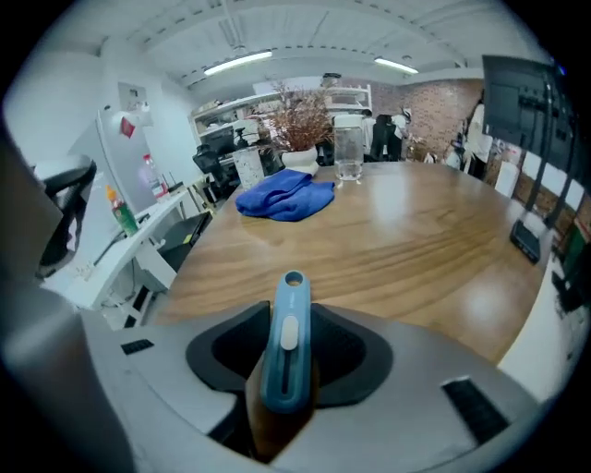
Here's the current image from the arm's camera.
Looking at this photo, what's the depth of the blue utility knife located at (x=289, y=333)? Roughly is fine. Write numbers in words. nine centimetres
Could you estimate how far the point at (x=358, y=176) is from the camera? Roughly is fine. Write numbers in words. thirty-three centimetres
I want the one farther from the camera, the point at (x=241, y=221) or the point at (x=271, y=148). the point at (x=271, y=148)
